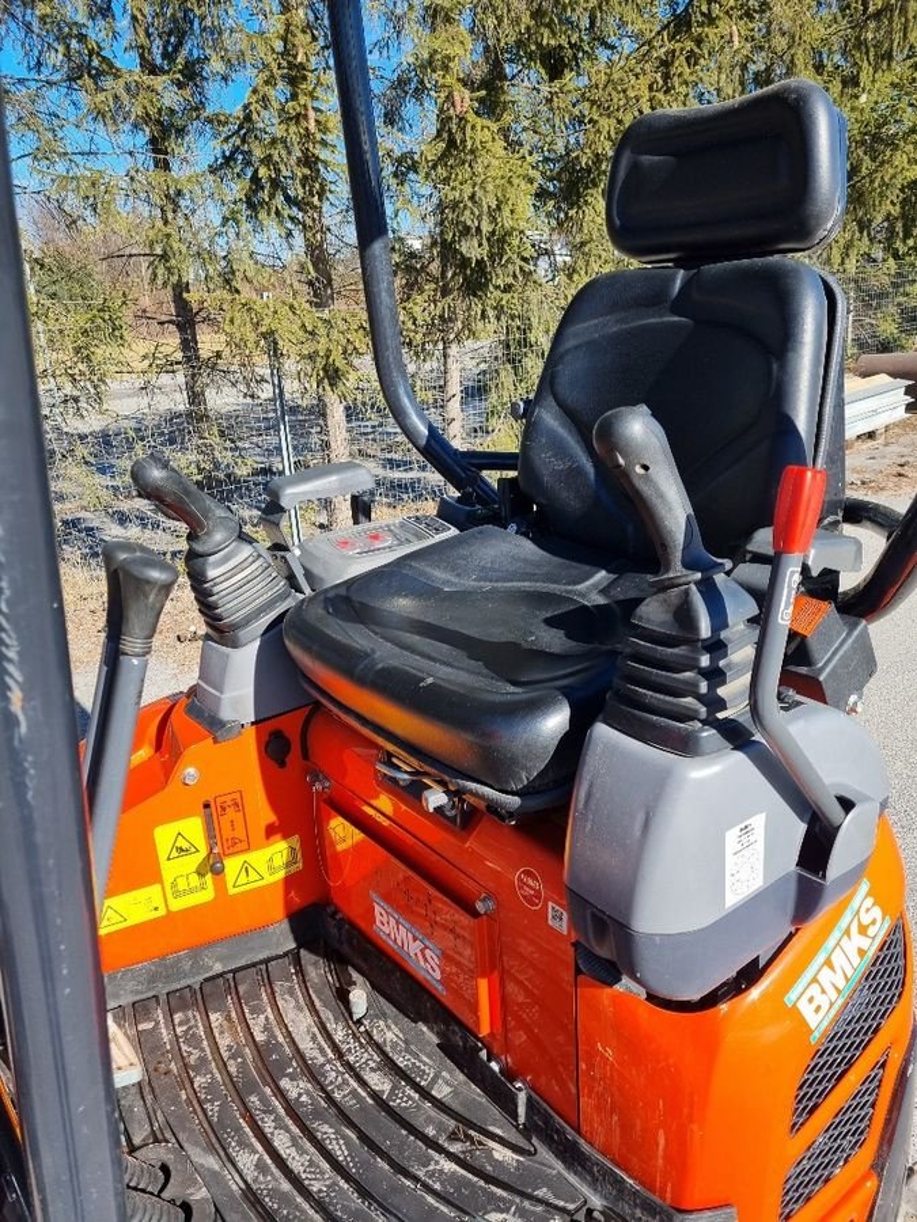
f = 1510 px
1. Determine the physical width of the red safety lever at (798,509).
about 0.03 metres
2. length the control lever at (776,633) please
about 0.30 metres
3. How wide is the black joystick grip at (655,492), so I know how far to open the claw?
about 0.04 metres
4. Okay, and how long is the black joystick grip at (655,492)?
about 0.16 metres
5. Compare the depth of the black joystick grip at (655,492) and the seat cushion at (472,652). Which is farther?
the seat cushion
